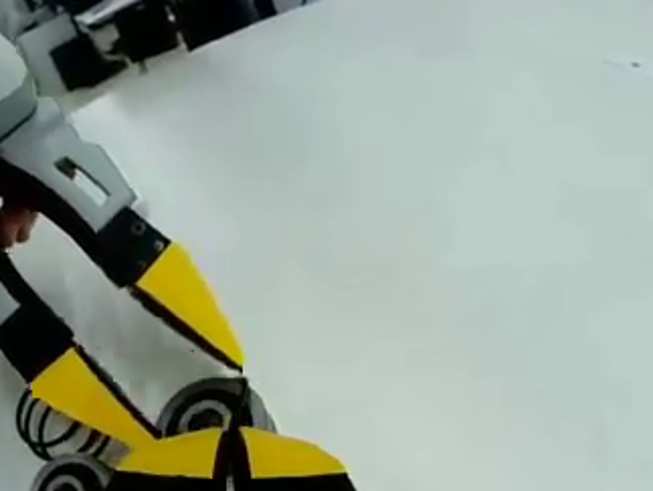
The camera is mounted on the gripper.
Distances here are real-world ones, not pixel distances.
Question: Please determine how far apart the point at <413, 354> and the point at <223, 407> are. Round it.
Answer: My estimate is 0.08 metres.

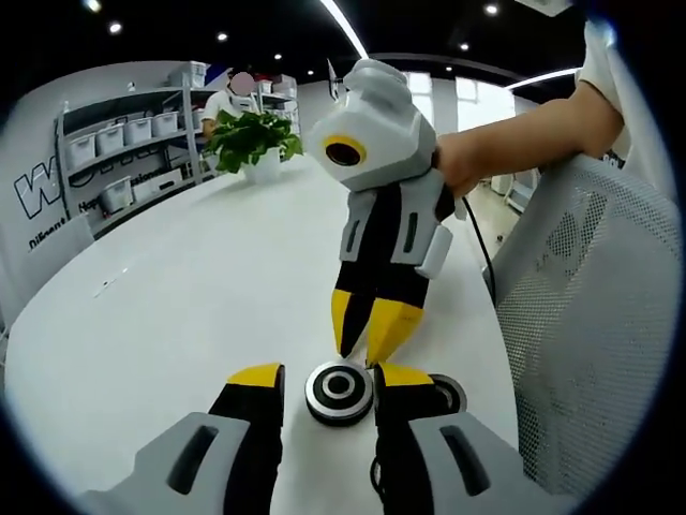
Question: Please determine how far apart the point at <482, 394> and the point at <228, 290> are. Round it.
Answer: My estimate is 0.27 metres.

